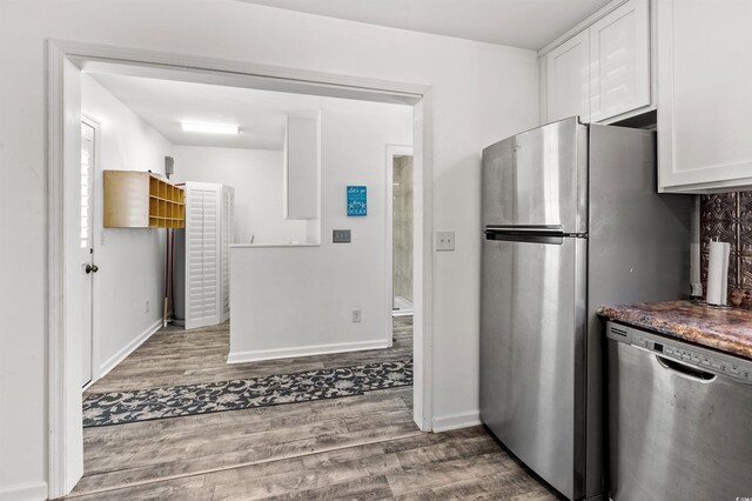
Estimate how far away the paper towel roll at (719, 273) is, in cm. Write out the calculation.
Endpoints: (720, 241), (716, 306)
Real size ~ 29.2 cm
Size in pixels = sqrt((720 - 716)**2 + (306 - 241)**2) = 65 px
Focal length ~ 360 px
Distance = focal length * real size / size in pixels = 360 * 29.2 / 65 = 161.7 cm
